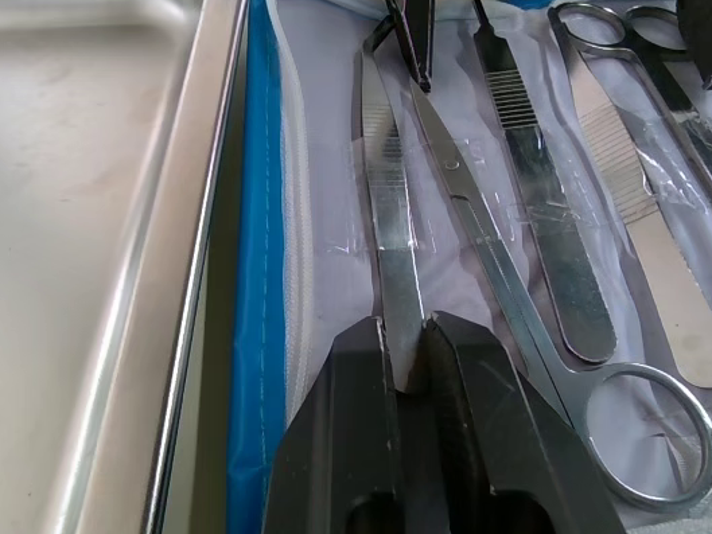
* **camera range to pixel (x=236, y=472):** 3.1 in
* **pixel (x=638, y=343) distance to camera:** 4.0 in
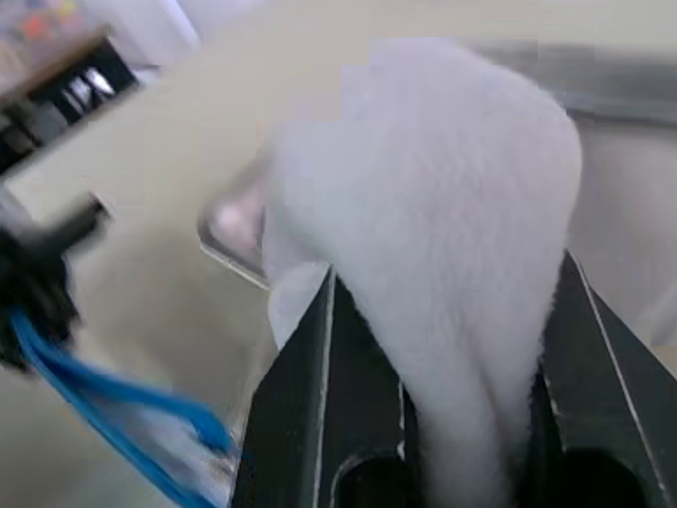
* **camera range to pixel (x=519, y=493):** 2.5 in
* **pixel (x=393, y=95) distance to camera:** 3.1 in
